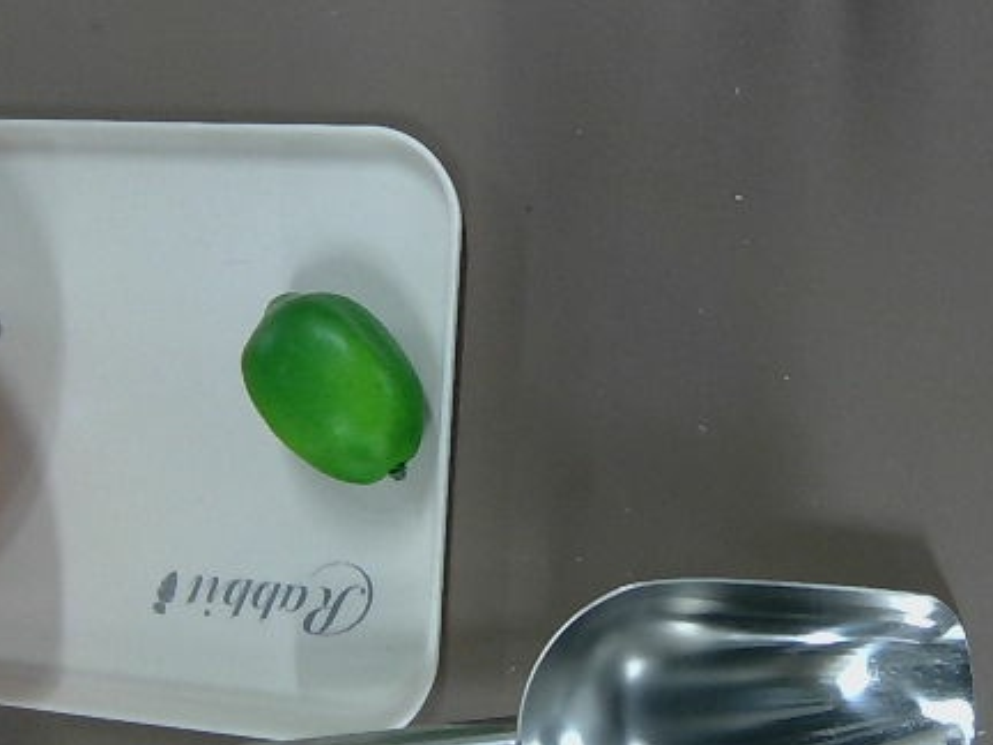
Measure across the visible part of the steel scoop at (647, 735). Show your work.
Real size ≈ 19.7 cm
Endpoints: (364, 735), (973, 735)
Apparent size = 973 - 364 = 609 px
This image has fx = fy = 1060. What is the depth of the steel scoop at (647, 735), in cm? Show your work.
Distance = focal length · real size / apparent size = 1060 · 19.7 / 609 = 34.3 cm
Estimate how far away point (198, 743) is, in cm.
39.9
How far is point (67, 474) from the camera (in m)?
0.41
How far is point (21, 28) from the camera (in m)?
0.41
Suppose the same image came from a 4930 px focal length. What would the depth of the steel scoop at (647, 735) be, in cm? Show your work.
Distance = focal length · real size / apparent size = 4930 · 19.7 / 609 = 159.5 cm
